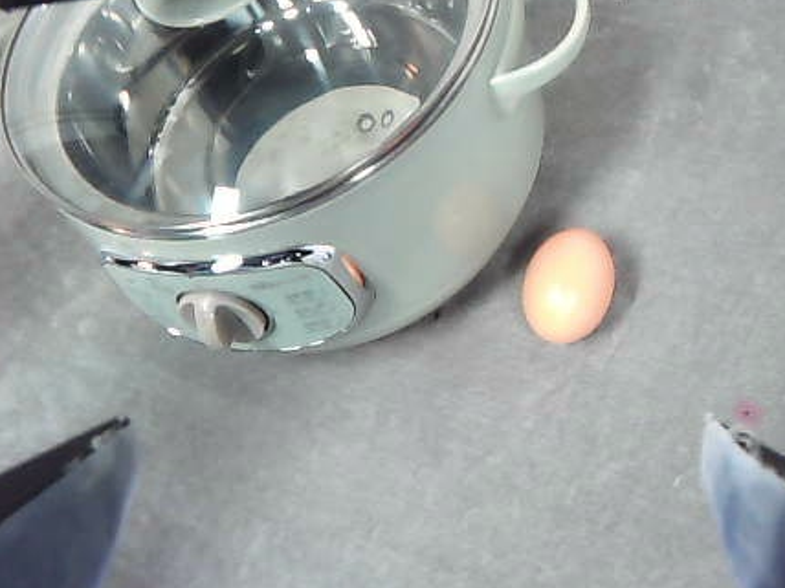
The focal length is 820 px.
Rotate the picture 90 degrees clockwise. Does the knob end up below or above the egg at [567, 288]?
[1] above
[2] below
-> 1
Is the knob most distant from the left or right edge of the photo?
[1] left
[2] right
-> 2
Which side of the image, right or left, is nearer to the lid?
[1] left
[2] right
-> 1
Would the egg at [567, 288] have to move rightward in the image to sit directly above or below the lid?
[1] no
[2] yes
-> 1
